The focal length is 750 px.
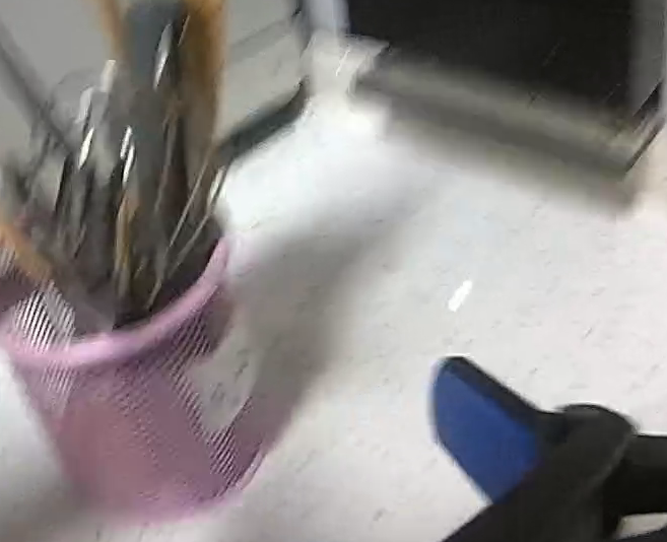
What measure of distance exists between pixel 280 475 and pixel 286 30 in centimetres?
28.0

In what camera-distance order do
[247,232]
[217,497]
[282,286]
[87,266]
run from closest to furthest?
[87,266] < [217,497] < [282,286] < [247,232]

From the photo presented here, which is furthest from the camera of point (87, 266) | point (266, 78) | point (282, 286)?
point (266, 78)

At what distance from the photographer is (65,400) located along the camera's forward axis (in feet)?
0.707

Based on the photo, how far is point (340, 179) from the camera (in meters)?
0.425

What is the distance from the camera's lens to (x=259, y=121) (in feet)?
1.522

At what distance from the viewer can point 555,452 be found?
0.088 meters

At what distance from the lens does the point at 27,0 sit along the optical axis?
0.310 metres

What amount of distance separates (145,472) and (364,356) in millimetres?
111

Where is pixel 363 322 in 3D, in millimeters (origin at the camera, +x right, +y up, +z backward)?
(14, -23, -336)

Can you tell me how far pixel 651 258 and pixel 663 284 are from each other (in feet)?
0.059

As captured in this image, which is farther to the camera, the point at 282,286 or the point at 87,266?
the point at 282,286

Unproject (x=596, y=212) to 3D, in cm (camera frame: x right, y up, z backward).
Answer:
(13.6, 2.7, -37.4)

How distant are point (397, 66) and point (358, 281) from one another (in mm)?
128

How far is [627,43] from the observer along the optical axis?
0.285m

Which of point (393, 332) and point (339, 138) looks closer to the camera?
point (393, 332)

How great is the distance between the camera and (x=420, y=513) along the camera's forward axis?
25.8cm

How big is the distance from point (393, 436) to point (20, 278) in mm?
149

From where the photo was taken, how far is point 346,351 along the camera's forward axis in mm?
323

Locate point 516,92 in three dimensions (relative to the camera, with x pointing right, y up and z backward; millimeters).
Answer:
(93, 86, -366)

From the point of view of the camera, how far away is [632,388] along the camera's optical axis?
11.31 inches

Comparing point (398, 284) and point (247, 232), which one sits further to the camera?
point (247, 232)
